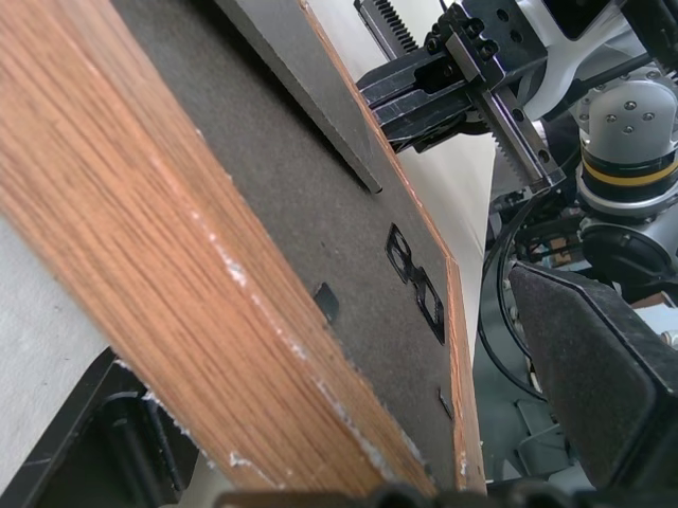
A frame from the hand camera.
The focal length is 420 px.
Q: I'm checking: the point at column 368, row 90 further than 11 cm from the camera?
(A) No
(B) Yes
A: B
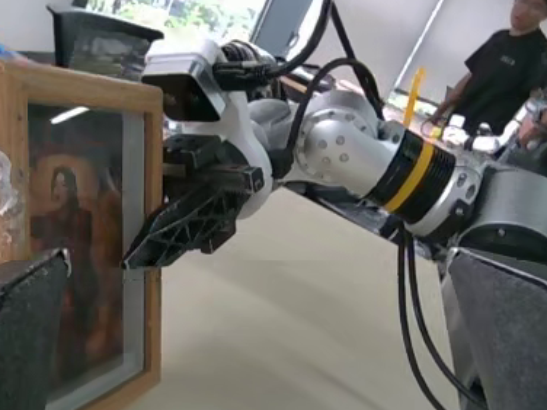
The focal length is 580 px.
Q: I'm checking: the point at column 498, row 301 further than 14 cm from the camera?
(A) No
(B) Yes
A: A
